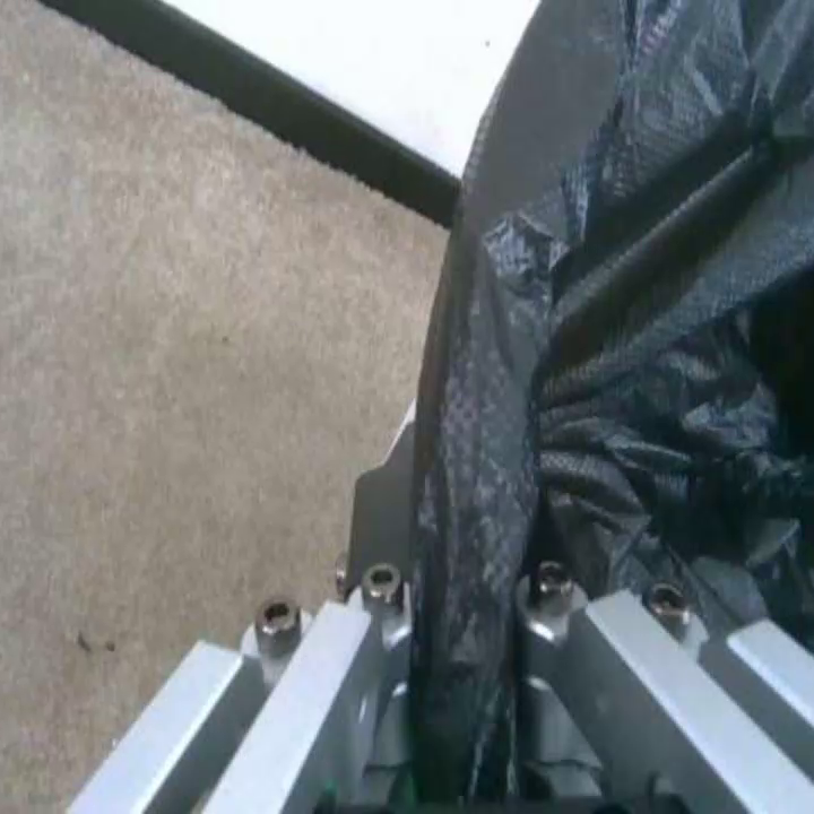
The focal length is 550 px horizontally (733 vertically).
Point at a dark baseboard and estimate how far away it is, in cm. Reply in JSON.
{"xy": [351, 154], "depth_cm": 58.1}
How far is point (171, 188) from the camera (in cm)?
50.6
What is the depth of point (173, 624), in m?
0.404
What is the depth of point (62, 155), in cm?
47.1
